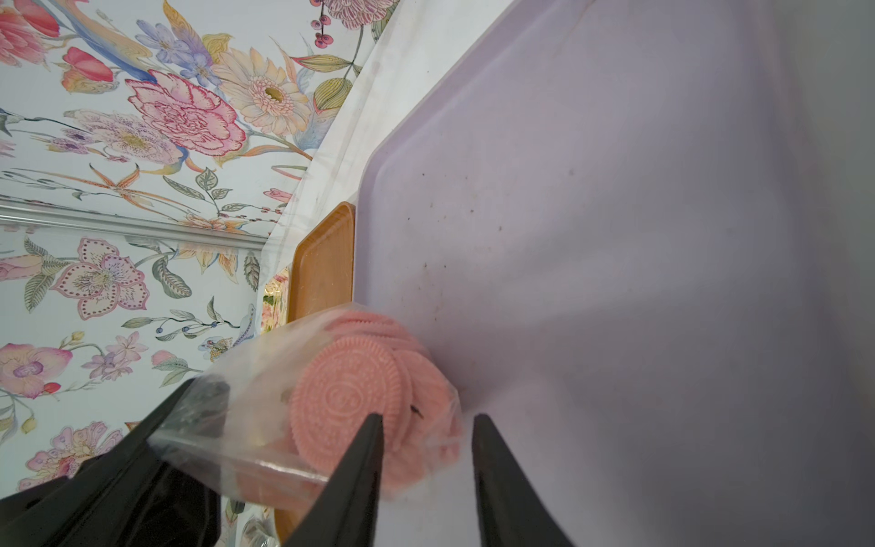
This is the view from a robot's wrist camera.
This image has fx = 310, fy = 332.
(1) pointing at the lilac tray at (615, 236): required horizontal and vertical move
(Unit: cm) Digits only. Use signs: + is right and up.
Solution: (5.6, 5.3)
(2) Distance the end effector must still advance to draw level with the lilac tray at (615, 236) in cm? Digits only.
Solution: 2.4
